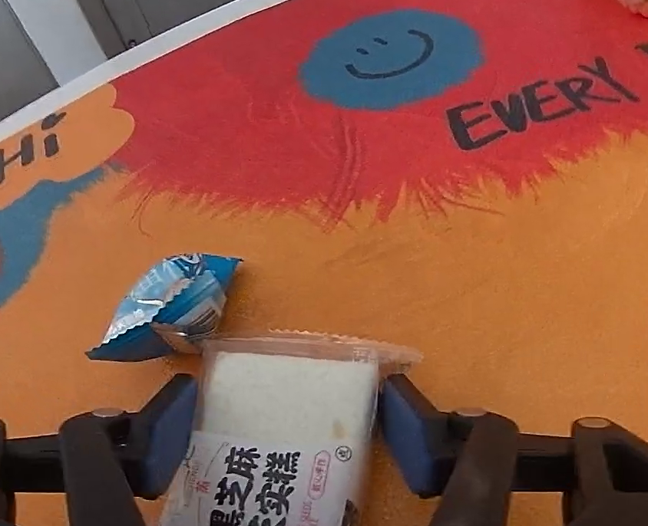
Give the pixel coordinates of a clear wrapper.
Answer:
(284, 419)

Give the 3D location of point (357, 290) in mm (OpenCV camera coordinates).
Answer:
(11, 9, 196)

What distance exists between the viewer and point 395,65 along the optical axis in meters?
0.270

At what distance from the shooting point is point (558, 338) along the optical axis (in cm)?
16.7

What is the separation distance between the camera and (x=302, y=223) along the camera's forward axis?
0.722ft

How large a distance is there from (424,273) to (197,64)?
0.204m

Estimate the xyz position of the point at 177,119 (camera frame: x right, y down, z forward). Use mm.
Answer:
(-75, -74, 284)

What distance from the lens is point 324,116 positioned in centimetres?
25.8

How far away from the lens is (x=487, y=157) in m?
0.220

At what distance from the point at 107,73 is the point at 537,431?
1.078 ft

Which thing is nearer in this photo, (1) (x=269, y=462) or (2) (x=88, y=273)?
(1) (x=269, y=462)

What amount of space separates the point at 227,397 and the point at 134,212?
14.6 centimetres

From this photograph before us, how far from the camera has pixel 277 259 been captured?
0.212m

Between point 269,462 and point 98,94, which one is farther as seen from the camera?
point 98,94

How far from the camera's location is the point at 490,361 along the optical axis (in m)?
0.168

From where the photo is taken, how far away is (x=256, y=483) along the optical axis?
0.117 metres

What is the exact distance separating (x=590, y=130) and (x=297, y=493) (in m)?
0.185

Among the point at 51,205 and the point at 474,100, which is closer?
the point at 474,100

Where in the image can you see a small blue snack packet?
(171, 308)
